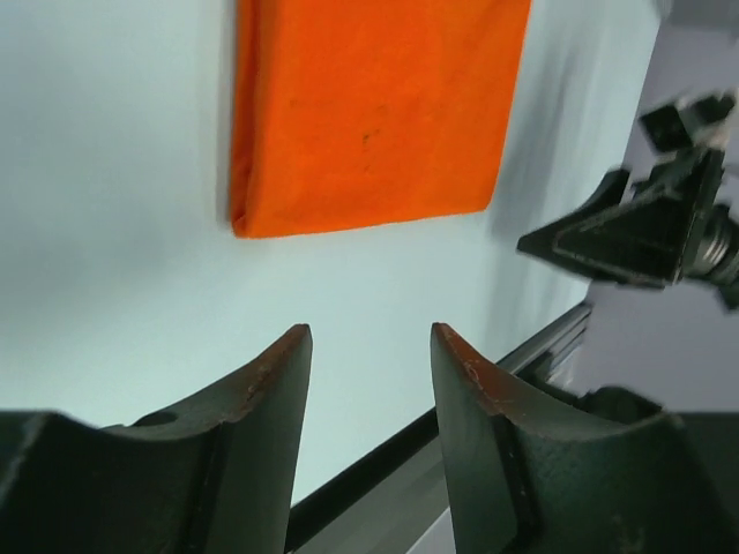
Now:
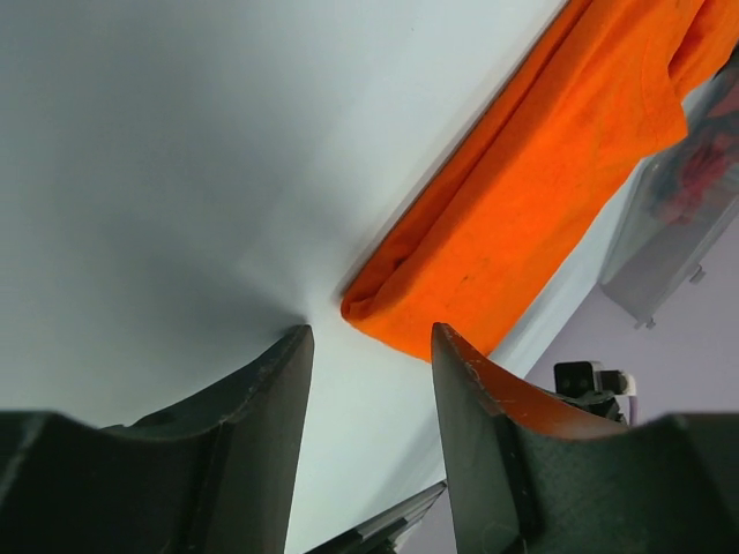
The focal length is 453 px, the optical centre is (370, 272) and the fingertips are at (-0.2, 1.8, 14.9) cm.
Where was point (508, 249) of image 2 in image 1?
[400, 84]
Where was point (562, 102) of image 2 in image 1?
out of view
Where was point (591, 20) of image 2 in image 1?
out of view
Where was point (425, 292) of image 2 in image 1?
[321, 173]
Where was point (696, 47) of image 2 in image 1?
out of view
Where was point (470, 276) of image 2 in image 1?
[371, 131]
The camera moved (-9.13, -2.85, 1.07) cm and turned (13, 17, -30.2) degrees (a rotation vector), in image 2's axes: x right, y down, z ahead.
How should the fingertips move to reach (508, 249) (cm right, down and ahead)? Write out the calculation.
Match in image 1: (400, 84)
Lens distortion: small
Without the rotation = (400, 84) rotated by (-13, -17, 30.2) degrees = (332, 196)
Disparity in x = 332 - 508 = -176 px
Pixels from centre = 332 - 370 = -38 px
Depth = (focal length * move right - pixels from centre * move ahead) / disparity = (453 * (-9.13) - (-38) * 1.07) / (-176) = (-4135.89 - (-40.66)) / (-176) = -4095.23 / (-176) = 23.3 cm
Right of the camera = (x - centre x) * depth / focal length = (508 - 370) * 23.3 / 453 = 7.1 cm
Down from the camera = (y - centre y) * depth / focal length = (249 - 272) * 23.3 / 453 = -1.2 cm
Offset = (right, down, depth) - fingertips = (7.1, -1.2, 23.3) - (-0.2, 1.8, 14.9) = (7.3, -3.0, 8.4) cm
Is that point where the fingertips would close? no
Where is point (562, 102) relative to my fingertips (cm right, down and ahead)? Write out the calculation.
Match in image 1: out of view, so can't triangulate
Depth ≈ 16.3 cm
Right of the camera = (x - centre x) * depth / focal length = (562 - 370) * 16.3 / 453 = 6.9 cm
Down from the camera = (y - centre y) * depth / focal length = (102 - 272) * 16.3 / 453 = -6.1 cm
Offset = (right, down, depth) - fingertips = (6.9, -6.1, 16.3) - (-0.2, 1.8, 14.9) = (7.1, -7.9, 1.4) cm
Is that point where the fingertips would close? no
